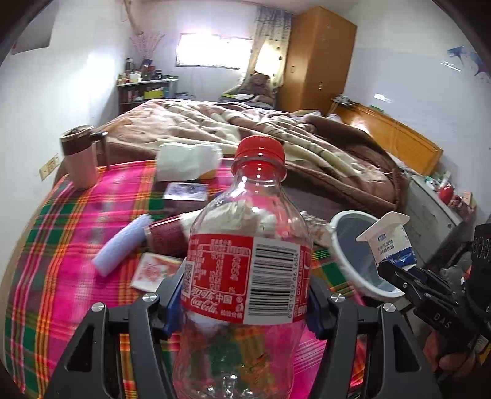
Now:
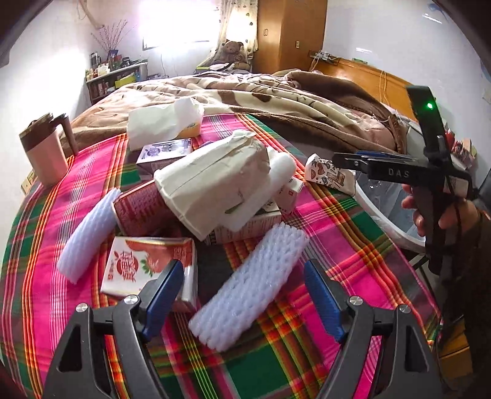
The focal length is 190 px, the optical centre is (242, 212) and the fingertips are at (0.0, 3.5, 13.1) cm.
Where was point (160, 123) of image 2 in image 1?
[185, 162]
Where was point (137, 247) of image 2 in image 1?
[161, 262]
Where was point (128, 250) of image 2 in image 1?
[155, 263]
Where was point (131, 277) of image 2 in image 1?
[154, 280]
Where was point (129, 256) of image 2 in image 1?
[155, 266]
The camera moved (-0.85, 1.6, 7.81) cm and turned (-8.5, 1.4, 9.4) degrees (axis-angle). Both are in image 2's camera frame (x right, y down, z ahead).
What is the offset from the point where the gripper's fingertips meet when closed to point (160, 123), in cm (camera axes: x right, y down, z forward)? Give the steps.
Same point in image 1: (185, 162)
Lens distortion: too large to triangulate
Depth ~ 26.7 cm
Right of the camera ~ -13.7 cm
Down from the camera ~ -14.8 cm
From the fingertips = (right, down, depth) - fingertips = (-13.7, -14.8, 26.7) - (0.0, 3.5, 13.1) = (-13.7, -18.3, 13.6) cm
Between the fingers? no
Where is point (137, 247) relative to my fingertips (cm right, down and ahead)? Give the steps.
Same point in image 1: (161, 262)
Lens distortion: too large to triangulate
Depth ~ 12.9 cm
Right of the camera ~ -8.2 cm
Down from the camera ~ 2.7 cm
From the fingertips = (right, down, depth) - fingertips = (-8.2, 2.7, 12.9) - (0.0, 3.5, 13.1) = (-8.2, -0.8, -0.2) cm
Between the fingers? no
